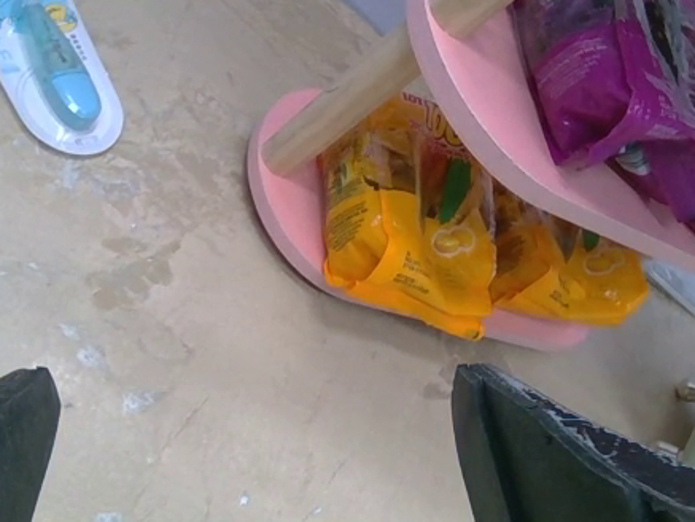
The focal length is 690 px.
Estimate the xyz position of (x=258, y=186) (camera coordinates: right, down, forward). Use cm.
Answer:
(-6.3, -5.1, 47.2)

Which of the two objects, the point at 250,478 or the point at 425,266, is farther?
the point at 425,266

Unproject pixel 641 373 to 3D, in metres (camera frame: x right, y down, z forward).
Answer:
(0.312, 0.120, 0.753)

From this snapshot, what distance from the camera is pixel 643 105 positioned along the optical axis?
341 millimetres

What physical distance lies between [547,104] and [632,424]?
1.458ft

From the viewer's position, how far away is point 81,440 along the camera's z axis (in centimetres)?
35.3

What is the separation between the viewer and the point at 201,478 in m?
0.389

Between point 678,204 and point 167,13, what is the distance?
1.236 feet

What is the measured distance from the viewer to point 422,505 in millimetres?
489

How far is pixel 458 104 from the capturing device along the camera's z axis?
353 mm

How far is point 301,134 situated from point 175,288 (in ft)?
0.424

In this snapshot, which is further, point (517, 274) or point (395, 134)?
point (517, 274)

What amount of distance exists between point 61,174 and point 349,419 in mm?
250

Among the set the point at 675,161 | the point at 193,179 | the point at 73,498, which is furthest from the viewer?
the point at 193,179

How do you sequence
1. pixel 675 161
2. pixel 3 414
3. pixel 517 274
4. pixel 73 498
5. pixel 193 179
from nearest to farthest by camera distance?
1. pixel 3 414
2. pixel 73 498
3. pixel 675 161
4. pixel 193 179
5. pixel 517 274

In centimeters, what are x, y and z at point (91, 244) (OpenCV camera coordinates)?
(-15.4, -1.0, 39.8)

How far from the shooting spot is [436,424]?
527 mm

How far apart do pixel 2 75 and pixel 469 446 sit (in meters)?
0.378

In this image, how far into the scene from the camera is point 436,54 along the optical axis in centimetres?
35.4

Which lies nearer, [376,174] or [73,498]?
[73,498]

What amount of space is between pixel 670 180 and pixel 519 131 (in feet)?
0.346

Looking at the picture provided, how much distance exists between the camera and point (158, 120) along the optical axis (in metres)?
0.466

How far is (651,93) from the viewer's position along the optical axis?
34.5 cm
